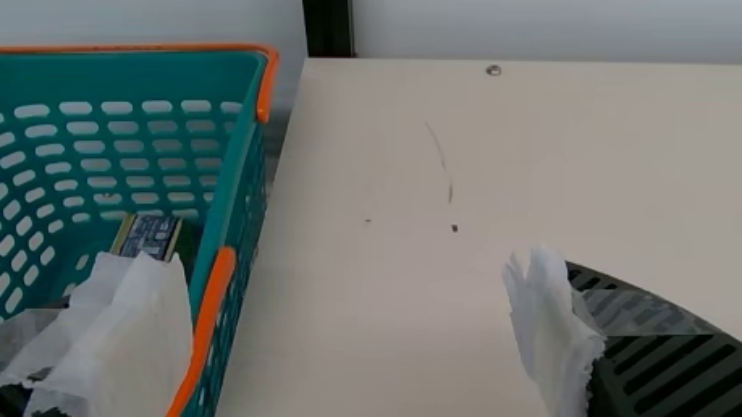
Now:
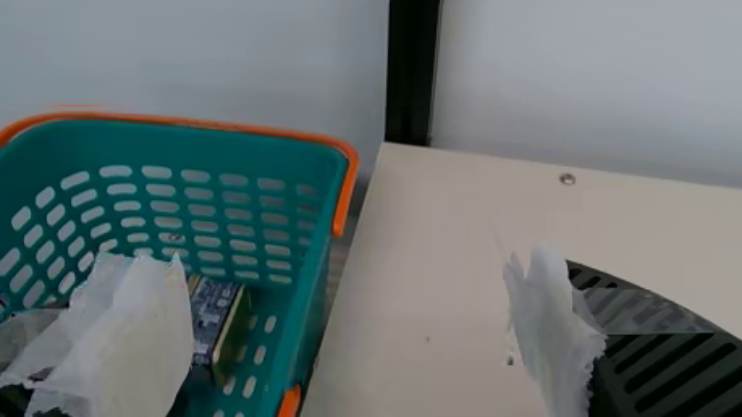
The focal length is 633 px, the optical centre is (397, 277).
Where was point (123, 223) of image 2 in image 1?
[48, 170]
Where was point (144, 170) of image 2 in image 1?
[62, 107]
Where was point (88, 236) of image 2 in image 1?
[10, 183]
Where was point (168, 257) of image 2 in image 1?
[103, 205]
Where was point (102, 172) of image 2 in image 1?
[17, 112]
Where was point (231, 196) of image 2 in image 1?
[158, 126]
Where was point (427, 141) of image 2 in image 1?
[350, 50]
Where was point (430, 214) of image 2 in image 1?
[361, 113]
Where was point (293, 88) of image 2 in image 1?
[211, 20]
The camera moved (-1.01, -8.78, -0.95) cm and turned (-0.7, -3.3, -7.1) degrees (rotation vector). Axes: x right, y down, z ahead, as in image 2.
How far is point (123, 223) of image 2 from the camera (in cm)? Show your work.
In image 1: (48, 170)
Lens distortion: small
Corrected for the turn = (48, 170) rotated by (0.7, 3.3, 7.1) degrees = (109, 126)
Parallax in y = 126 - 223 = -97 px
Pixels from centre = 126 - 277 = -151 px
Depth = (focal length * move down - pixels from centre * move ahead) / parallax = (633 * (-8.78) - (-151) * (-0.95)) / (-97) = (-5557.74 - 143.45) / (-97) = -5701.19 / (-97) = 58.8 cm
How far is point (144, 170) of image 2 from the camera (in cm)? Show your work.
In image 1: (62, 107)
Lens distortion: small
Corrected for the turn = (62, 107) rotated by (0.7, 3.3, 7.1) degrees = (129, 66)
Parallax in y = 66 - 170 = -104 px
Pixels from centre = 66 - 277 = -211 px
Depth = (focal length * move down - pixels from centre * move ahead) / parallax = (633 * (-8.78) - (-211) * (-0.95)) / (-104) = (-5557.74 - 200.45) / (-104) = -5758.19 / (-104) = 55.4 cm
